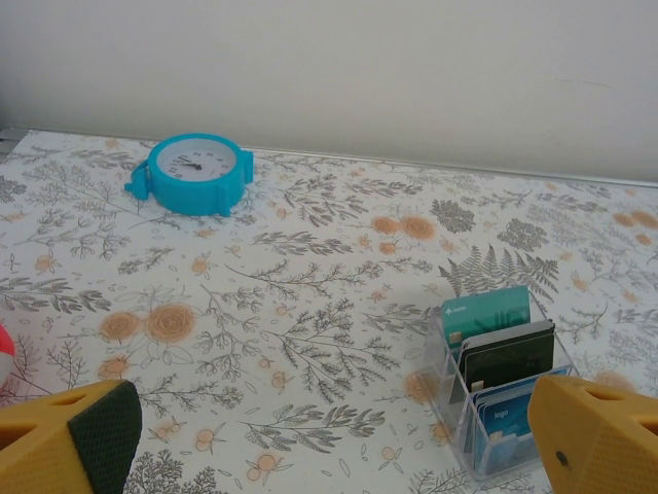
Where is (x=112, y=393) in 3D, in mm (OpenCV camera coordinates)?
(-45, 31, 84)

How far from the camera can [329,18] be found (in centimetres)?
48.9

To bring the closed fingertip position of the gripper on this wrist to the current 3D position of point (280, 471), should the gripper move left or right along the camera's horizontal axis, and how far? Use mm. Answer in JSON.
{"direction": "left", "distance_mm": 33}

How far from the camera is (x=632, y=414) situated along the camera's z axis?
70 mm

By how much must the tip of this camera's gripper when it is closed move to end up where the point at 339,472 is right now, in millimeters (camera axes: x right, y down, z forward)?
(9, 127, 194)

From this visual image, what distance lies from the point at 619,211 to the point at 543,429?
62.6 centimetres

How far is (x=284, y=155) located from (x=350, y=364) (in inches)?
12.24

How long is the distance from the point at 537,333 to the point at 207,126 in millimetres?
493

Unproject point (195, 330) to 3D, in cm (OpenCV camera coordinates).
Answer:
(-11.1, 7.2, 34.9)

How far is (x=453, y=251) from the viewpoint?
467 millimetres

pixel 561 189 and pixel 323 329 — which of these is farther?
pixel 561 189

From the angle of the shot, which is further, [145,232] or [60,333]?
[145,232]

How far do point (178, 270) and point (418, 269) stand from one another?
24.8 centimetres

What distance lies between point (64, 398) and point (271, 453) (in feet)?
0.787

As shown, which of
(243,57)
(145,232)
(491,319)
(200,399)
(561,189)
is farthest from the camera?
(561,189)

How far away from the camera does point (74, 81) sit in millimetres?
530

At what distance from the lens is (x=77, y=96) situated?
54.3 centimetres

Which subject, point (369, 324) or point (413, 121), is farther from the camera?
point (413, 121)

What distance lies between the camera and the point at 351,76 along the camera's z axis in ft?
1.779

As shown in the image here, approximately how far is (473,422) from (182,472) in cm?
20.5

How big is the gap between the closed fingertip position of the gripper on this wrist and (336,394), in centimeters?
25.0

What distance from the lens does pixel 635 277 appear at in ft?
1.583

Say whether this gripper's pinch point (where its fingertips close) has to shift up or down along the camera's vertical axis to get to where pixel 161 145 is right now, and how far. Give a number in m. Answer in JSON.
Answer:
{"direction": "up", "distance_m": 0.151}

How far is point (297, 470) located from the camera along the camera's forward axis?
284 millimetres

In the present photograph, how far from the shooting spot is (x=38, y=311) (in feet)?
1.114

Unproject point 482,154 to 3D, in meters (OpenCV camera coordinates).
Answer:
(0.252, -0.147, 0.643)

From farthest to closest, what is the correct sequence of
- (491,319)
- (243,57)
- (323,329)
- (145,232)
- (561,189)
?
(561,189) → (243,57) → (145,232) → (323,329) → (491,319)
